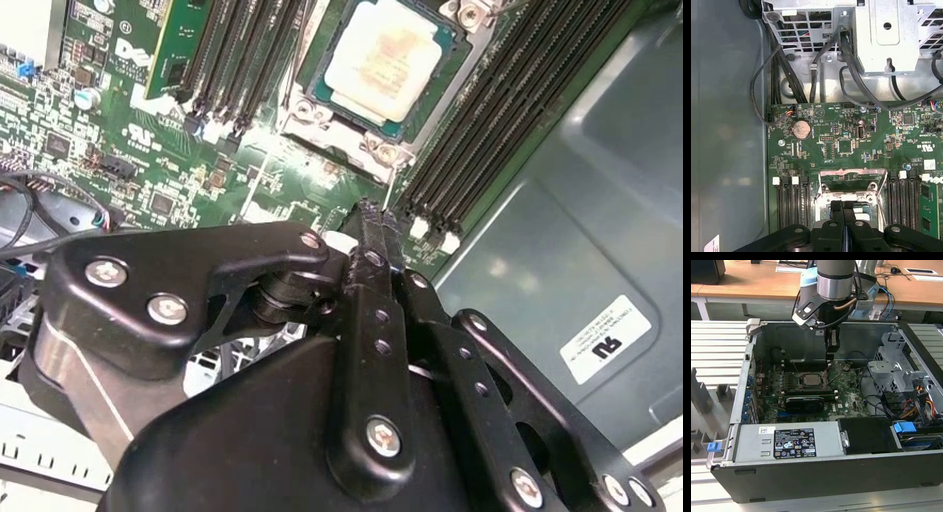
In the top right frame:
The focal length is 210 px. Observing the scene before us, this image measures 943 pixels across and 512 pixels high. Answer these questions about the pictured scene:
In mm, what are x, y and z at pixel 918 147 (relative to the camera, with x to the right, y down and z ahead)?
(117, 25, 232)

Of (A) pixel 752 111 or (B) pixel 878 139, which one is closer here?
(A) pixel 752 111

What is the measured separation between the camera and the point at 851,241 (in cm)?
10.3

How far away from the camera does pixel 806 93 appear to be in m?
0.259

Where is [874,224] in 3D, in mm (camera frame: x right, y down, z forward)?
(64, 111, 227)

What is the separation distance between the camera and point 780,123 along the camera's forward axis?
242mm

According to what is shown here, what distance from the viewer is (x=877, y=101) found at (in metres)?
0.202

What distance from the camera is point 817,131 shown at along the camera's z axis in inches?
9.43

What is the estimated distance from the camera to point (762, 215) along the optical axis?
0.737ft

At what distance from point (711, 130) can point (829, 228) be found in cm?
9.2

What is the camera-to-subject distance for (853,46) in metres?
0.173

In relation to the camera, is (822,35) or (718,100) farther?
(822,35)

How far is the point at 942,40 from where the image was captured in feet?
0.724

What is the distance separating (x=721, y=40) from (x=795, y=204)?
17.5cm

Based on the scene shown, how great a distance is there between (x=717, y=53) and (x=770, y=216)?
6.96 inches

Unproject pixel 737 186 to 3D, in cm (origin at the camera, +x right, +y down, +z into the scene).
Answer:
(-6.3, 4.8, 16.9)

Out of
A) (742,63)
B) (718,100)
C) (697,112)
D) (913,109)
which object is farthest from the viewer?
(913,109)

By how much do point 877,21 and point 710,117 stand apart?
13.8 cm

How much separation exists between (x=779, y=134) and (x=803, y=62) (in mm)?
96

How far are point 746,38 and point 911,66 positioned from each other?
0.148 metres

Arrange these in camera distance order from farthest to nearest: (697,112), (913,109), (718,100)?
(913,109) → (718,100) → (697,112)

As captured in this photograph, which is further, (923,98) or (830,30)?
(923,98)

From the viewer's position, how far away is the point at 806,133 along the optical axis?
0.234m
